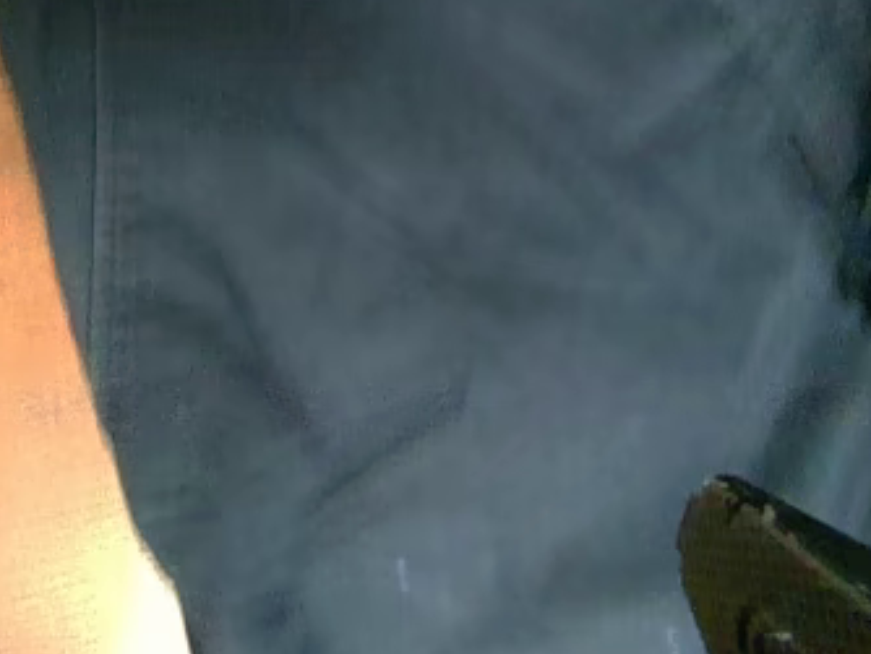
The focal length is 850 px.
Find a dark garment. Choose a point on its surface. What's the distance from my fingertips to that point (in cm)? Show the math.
Where the fingertips would meet: at (303, 526), depth ≈ 9.5 cm
Dark garment: at (452, 16), depth ≈ 27.7 cm
Forward = object depth − fingertip depth = 27.7 − 9.5 = 18.2 cm
Right of the fingertips ≈ 4.7 cm
Down from the fingertips ≈ -10.2 cm
Straight-line distance = √(forward² + right² + down²) = √(18.2² + 4.7² + (-10.2)²) = 21.4 cm
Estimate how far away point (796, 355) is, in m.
0.29
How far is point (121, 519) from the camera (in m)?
0.25
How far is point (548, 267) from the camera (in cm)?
27.7
